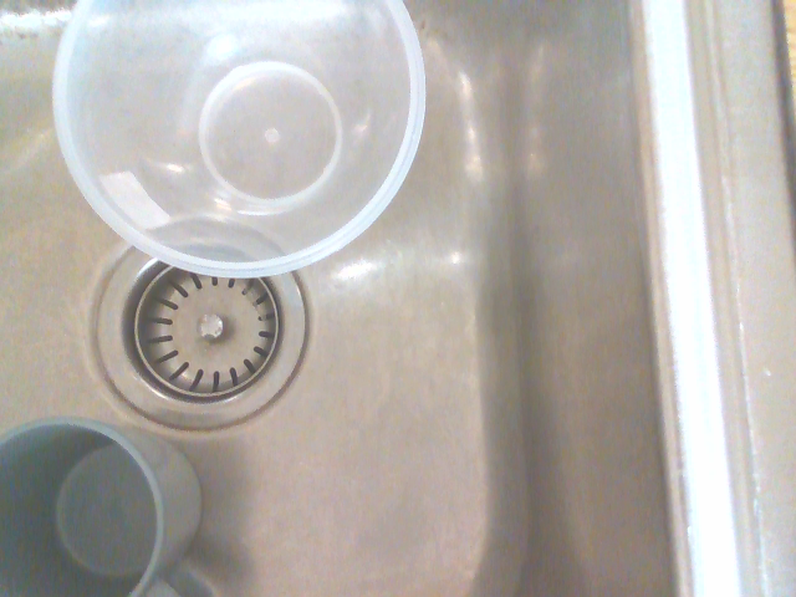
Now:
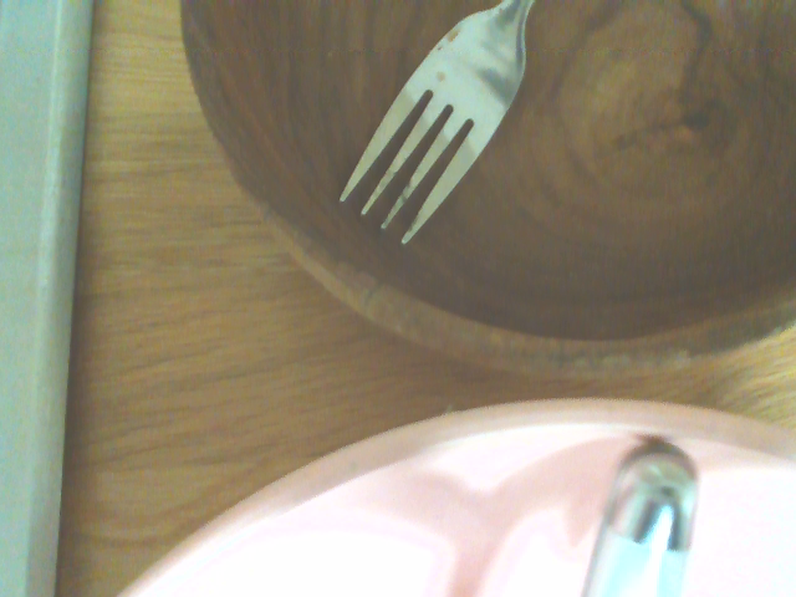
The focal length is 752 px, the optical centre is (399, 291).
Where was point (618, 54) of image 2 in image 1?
out of view
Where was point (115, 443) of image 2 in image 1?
out of view
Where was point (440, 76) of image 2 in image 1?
out of view
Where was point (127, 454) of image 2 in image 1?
out of view
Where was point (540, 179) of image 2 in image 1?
out of view
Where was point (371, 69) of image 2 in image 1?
out of view
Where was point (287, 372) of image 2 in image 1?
out of view
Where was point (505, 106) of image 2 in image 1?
out of view
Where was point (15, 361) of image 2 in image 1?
[777, 371]
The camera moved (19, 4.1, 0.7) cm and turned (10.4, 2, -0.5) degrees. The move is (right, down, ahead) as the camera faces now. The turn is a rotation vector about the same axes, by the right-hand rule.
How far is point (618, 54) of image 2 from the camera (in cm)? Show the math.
Same point in image 1: out of view, so can't triangulate
Depth: about 21.7 cm
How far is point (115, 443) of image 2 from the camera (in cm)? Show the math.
Same point in image 1: out of view, so can't triangulate
Depth: about 19.4 cm
